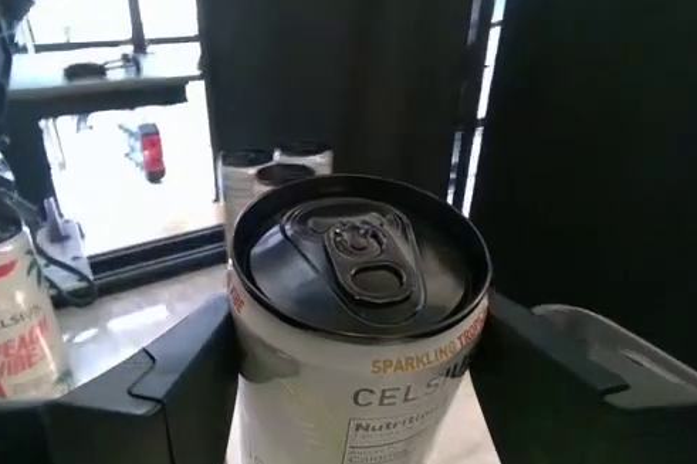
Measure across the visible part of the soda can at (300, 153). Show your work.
Physical span ~ 5.6 cm
Opposite edges: (278, 148), (331, 161)
Apparent span = sqrt((331 - 278)**2 + (161 - 148)**2) = 55 px
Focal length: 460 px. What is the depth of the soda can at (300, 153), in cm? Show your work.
Depth = focal length * physical span / apparent span = 460 * 5.6 / 55 = 46.8 cm
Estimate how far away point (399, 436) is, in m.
0.088
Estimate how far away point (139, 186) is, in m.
2.776
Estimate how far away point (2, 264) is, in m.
0.300
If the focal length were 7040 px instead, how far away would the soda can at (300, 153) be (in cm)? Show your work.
Depth = focal length * physical span / apparent span = 7040 * 5.6 / 55 = 716.8 cm
